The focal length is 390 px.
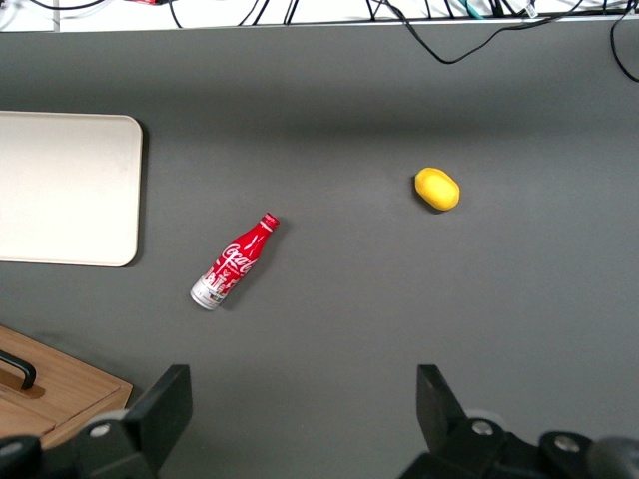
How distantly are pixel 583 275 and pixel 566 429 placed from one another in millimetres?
267

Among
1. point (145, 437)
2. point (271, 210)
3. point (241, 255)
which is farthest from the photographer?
point (271, 210)

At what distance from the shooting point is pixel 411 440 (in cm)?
66.4

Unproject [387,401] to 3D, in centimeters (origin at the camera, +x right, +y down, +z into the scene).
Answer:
(11.1, 28.1, 66.5)

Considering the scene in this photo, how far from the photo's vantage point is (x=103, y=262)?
0.69 metres

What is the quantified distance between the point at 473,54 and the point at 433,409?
2.314 ft

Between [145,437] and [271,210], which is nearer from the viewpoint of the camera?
[145,437]

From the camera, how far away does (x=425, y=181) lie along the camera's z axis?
0.63 meters

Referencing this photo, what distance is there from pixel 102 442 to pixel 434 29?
2.474 ft

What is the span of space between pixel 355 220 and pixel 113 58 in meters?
0.53

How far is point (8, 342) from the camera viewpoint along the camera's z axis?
25.93 inches

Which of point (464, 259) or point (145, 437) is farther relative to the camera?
point (464, 259)

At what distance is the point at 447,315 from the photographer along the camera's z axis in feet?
2.18

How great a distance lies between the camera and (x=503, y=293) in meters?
0.66

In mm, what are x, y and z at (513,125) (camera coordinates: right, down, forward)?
(329, -200, 663)

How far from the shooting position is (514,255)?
0.66 m

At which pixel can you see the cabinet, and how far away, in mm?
(60, 393), 584 mm

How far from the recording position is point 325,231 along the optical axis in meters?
0.67
